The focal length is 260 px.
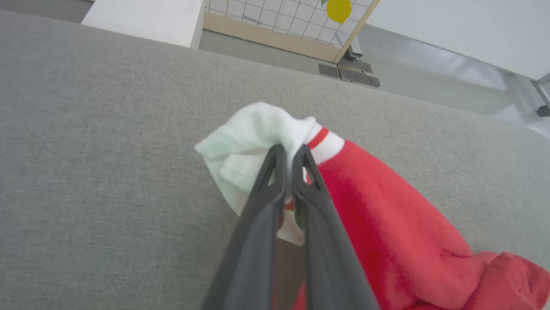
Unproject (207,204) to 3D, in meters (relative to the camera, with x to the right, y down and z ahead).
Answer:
(-0.055, 0.039, 0.214)

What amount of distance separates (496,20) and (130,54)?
4.301 ft

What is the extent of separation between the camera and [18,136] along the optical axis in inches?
7.67

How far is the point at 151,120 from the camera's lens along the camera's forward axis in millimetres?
233

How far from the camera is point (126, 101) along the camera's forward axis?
9.23 inches

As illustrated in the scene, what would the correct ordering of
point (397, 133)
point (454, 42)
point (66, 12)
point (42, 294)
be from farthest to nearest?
point (454, 42) → point (66, 12) → point (397, 133) → point (42, 294)

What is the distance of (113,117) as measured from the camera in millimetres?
223

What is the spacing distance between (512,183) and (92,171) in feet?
1.667

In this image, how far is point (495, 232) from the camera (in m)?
0.301

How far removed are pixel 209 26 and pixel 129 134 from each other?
0.682m

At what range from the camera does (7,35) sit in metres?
0.233

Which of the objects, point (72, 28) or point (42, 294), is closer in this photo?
point (42, 294)

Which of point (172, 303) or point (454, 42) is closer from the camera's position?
point (172, 303)

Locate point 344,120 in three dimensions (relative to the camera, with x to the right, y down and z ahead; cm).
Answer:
(8.4, -4.3, 30.9)

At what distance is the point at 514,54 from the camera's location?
1.096 metres

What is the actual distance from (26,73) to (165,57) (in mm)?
122

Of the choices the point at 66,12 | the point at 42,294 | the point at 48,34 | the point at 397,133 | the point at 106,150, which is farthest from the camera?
the point at 66,12

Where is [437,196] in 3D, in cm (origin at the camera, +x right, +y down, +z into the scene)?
(18.6, 4.8, 29.5)

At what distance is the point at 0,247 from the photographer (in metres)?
0.165

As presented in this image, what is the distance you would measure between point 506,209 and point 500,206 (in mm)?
11

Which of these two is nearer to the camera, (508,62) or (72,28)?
(72,28)

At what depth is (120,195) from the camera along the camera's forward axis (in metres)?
0.198

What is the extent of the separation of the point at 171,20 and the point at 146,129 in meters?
0.479
